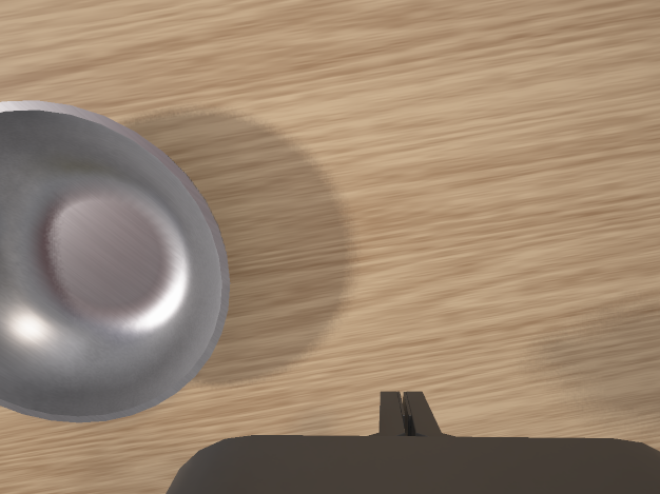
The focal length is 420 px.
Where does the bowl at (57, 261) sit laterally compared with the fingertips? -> Maybe 147 mm left.
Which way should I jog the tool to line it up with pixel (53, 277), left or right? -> Pixel (53, 277)? left.
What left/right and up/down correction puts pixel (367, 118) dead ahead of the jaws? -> Shift it 11 mm left and 103 mm up.
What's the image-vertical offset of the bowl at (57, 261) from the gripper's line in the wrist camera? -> Around 42 mm up, I think.
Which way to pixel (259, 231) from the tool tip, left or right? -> Pretty sure it's left.
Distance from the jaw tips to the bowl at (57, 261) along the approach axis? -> 45 mm ahead.
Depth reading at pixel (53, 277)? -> Approximately 185 mm.
